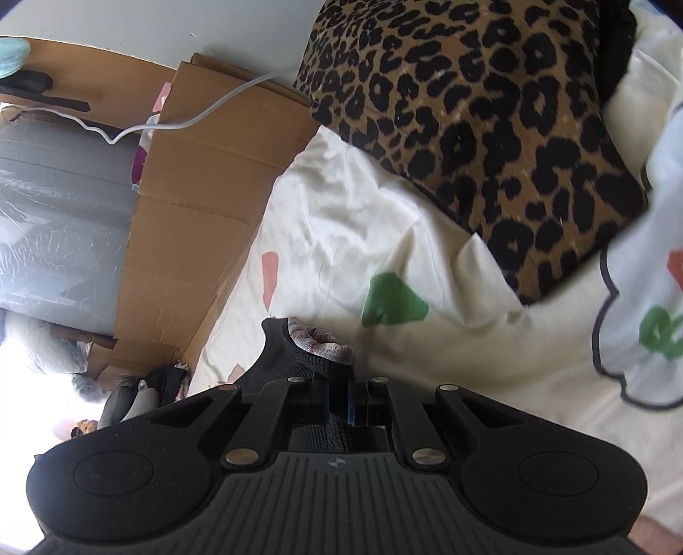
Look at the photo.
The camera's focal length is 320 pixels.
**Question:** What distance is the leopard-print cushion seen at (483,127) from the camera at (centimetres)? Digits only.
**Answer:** 14.2

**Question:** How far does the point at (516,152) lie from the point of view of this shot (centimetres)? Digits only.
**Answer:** 13.8

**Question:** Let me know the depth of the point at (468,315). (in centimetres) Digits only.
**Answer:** 18.2

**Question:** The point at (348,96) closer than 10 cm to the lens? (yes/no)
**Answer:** No

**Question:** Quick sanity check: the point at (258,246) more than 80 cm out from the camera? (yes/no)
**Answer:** No

